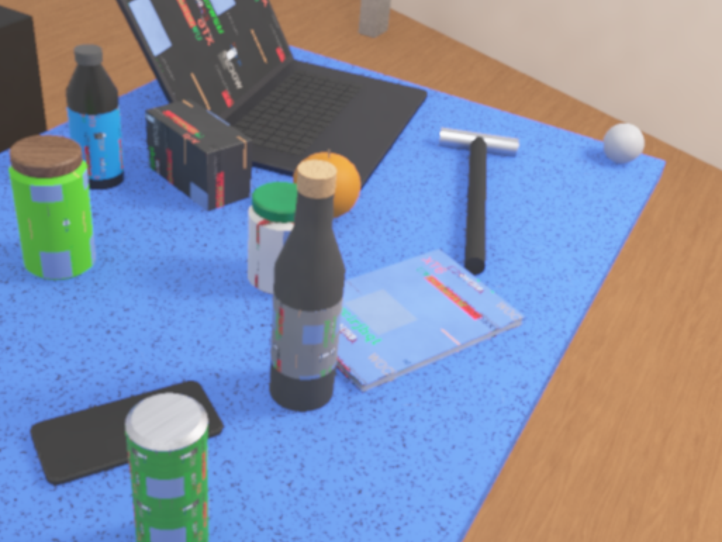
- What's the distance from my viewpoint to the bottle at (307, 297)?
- 0.718m
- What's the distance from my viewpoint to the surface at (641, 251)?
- 2.814m
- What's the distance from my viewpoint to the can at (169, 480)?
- 0.586m
